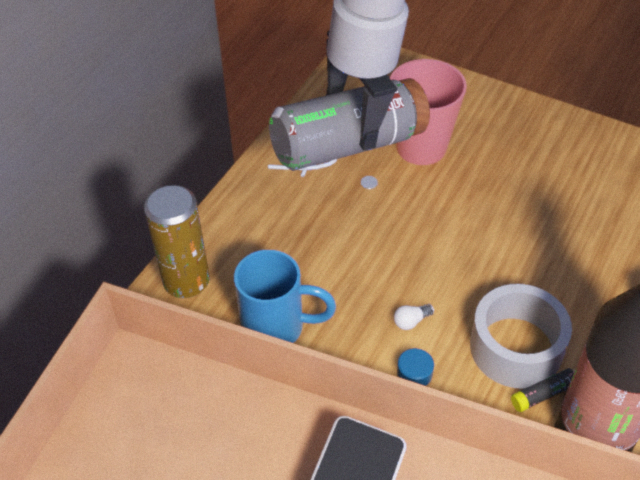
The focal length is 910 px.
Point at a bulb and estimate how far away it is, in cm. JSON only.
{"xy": [412, 315], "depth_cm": 96.4}
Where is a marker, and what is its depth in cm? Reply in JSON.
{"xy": [542, 390], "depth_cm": 91.1}
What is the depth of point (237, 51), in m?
2.652
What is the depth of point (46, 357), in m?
1.387
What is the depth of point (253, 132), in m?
2.436
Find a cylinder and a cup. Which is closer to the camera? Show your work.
Cylinder: pixel (416, 366), depth: about 92.7 cm
Cup: pixel (442, 121), depth: about 106.9 cm
Compare the depths: 92.7 < 106.9
Closer: cylinder
